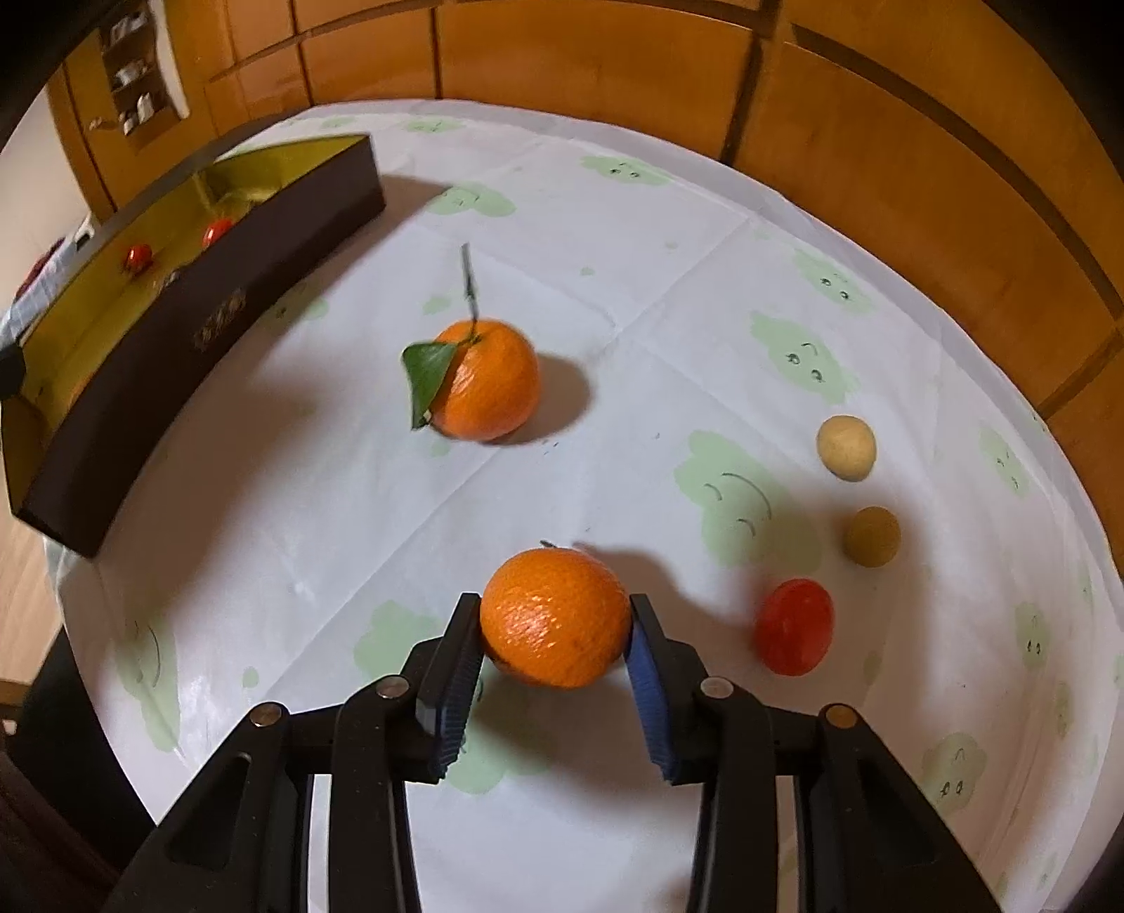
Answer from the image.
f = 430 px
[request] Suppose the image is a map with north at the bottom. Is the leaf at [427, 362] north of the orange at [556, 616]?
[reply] no
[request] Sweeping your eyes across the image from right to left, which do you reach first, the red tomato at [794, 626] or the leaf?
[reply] the red tomato
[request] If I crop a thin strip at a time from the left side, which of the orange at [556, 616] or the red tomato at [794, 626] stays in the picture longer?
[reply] the red tomato
